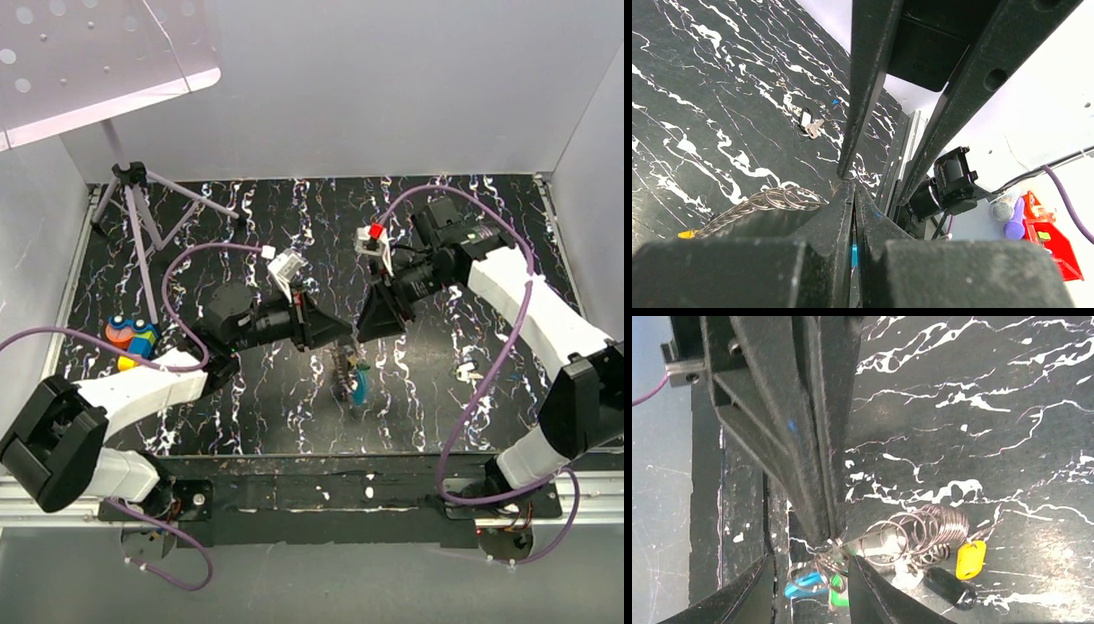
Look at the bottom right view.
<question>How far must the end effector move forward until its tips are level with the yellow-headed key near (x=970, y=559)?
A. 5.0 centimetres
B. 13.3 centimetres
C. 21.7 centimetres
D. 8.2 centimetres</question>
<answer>D.</answer>
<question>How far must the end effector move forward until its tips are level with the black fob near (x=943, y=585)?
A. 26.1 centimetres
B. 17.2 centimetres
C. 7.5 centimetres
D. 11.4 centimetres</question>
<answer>C.</answer>
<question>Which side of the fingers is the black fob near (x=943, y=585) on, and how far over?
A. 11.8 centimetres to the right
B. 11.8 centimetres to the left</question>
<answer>A.</answer>
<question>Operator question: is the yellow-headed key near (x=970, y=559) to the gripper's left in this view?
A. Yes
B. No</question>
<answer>B.</answer>
